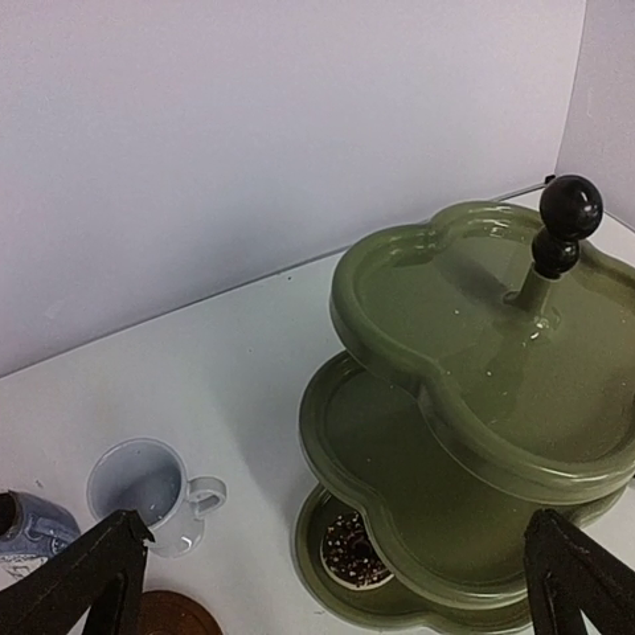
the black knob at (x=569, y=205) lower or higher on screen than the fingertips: higher
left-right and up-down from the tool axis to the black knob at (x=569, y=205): 0.098 m right, 0.055 m up
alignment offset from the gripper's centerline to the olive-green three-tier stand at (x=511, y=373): 0.079 m right, 0.022 m down
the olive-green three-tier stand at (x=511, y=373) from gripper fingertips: 0.131 m
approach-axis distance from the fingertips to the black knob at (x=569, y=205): 0.112 m
